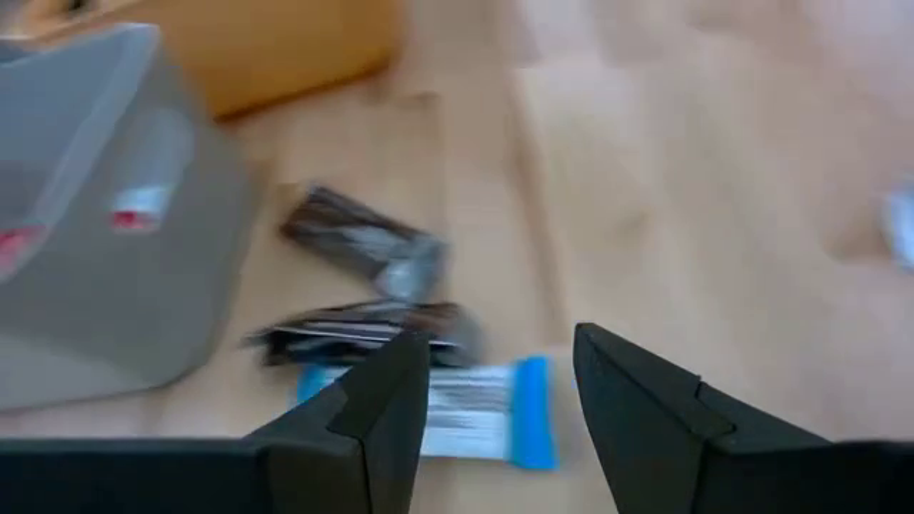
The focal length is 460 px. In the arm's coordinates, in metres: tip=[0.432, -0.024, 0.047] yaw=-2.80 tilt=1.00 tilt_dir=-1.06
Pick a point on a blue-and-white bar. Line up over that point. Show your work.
Blue-and-white bar: pixel (479, 414)
Where the gripper would land: (528, 400)
Error right in the picture ≈ -0.015 m
Error up in the picture ≈ -0.003 m
Picture right, in the arm's axes = (cos(yaw), sin(yaw)) = (cos(-2.80), sin(-2.80)) = (-0.942, -0.335)
Picture up, in the arm's axes = (-sin(yaw), cos(yaw)) = (0.335, -0.942)
Move = error right × picture right + error up × picture up = -0.015 × (-0.942, -0.335) + (-0.003) × (0.335, -0.942) = (0.013, 0.008) m
New position = tip + move = (0.432, -0.024) + (0.013, 0.008) = (0.445, -0.016) m
Distance to move = √(0.013² + 0.008²) = 0.015 m
Lined up already (within 0.02 m)? 0.015 < 0.02, so yes
